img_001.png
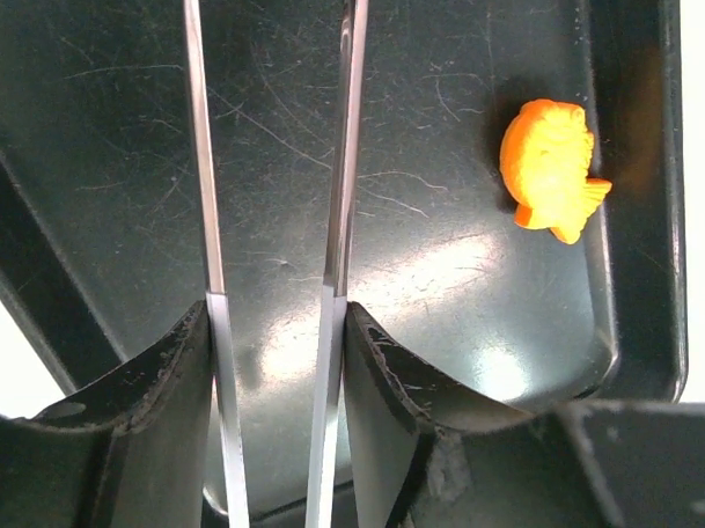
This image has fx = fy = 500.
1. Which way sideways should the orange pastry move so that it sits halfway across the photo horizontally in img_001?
left
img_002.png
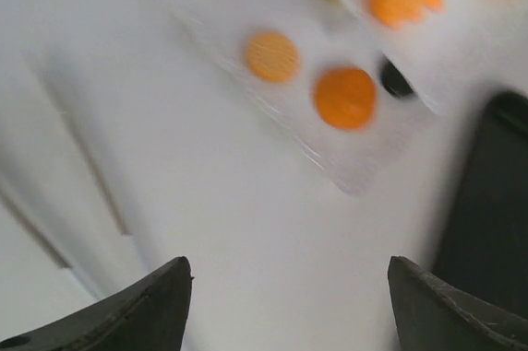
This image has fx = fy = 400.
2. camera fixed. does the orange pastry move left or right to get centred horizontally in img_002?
left
